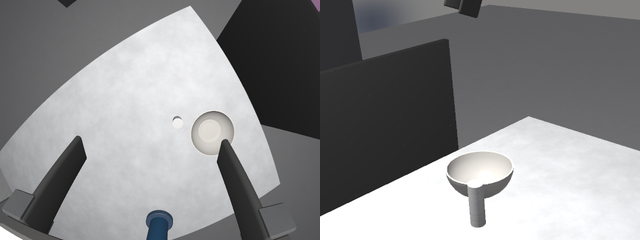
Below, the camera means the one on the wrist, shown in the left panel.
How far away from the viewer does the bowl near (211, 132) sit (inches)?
17.3 in
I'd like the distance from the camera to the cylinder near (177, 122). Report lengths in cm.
37.8 cm
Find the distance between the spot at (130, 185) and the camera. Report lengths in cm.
48.1 cm
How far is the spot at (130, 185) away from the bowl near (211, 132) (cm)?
29.5 cm
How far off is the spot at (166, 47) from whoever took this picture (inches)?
17.1 in
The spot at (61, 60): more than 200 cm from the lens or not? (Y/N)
N
